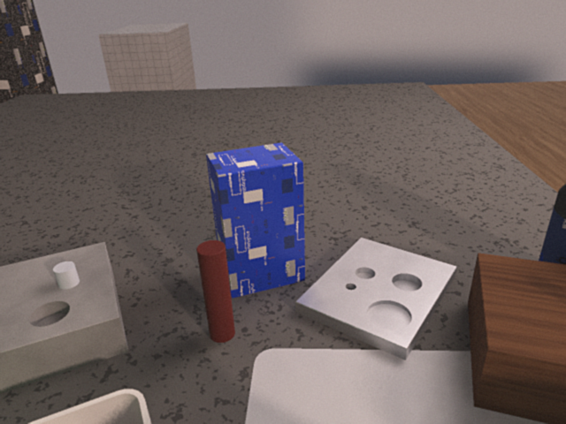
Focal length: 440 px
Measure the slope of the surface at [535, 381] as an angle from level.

90°.

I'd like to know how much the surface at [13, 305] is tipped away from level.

0°.

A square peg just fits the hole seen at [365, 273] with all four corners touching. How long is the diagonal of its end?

0.02 m.

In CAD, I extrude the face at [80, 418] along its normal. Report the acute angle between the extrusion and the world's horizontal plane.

0°.

